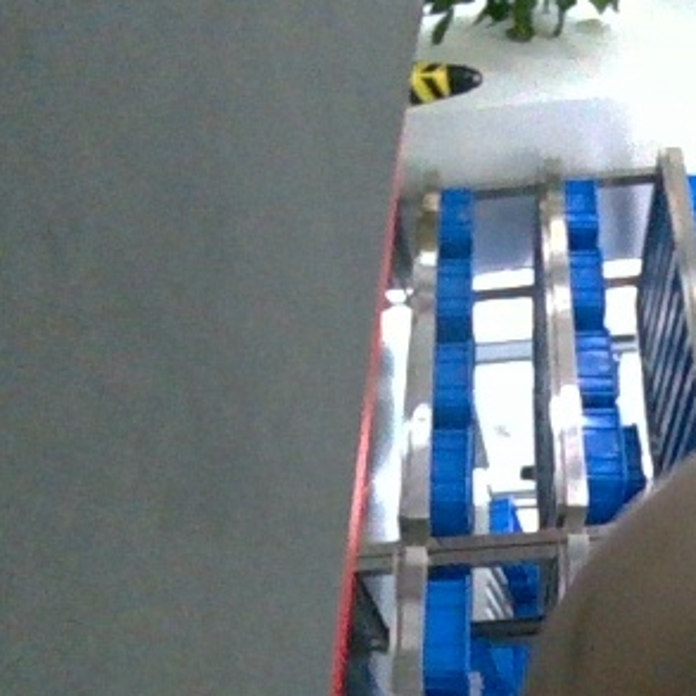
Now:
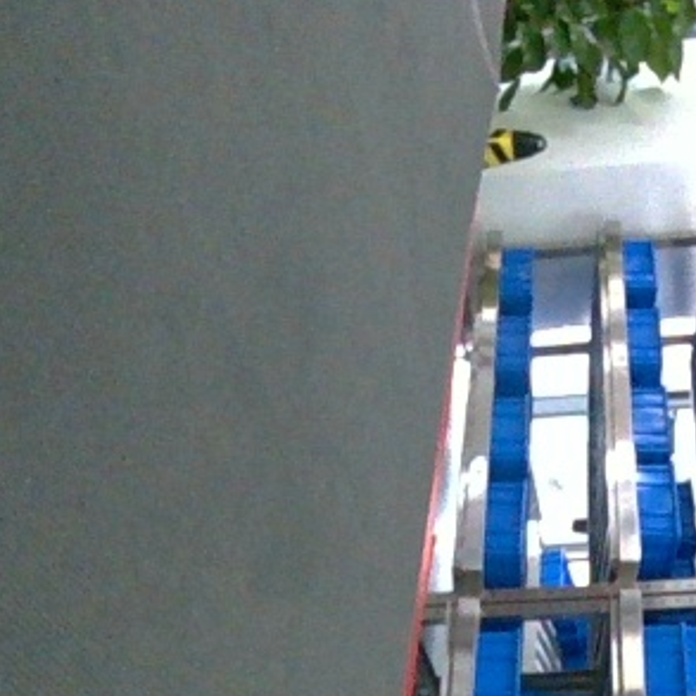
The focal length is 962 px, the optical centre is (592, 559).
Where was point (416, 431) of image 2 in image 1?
[342, 369]
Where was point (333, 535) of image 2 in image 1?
[251, 475]
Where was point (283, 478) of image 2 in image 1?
[192, 415]
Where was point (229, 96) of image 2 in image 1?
[110, 0]
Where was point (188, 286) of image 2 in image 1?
[72, 206]
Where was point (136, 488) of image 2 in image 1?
[19, 420]
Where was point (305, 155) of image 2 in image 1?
[204, 71]
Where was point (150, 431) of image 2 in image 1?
[33, 360]
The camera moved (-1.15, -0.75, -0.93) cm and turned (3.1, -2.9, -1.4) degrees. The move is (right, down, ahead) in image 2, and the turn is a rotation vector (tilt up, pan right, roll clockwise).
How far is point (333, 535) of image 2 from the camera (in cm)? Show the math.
Match in image 1: (251, 475)
Lens distortion: small
With the camera's turn undone = (251, 475) rotated by (-3.1, 2.9, 1.4) degrees = (307, 521)
Disparity in x = 307 - 333 = -26 px
Pixels from centre = 307 - 592 = -285 px
Depth = (focal length × move right - pixels from centre × move ahead) / disparity = (962 × (-1.15) - (-285) × (-0.93)) / (-26) = (-1106.3 - 265.05) / (-26) = -1371.35 / (-26) = 52.7 cm
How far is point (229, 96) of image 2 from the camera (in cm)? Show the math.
Match in image 1: (110, 0)
Lens distortion: too large to triangulate
Depth by eye ≈ 42.9 cm
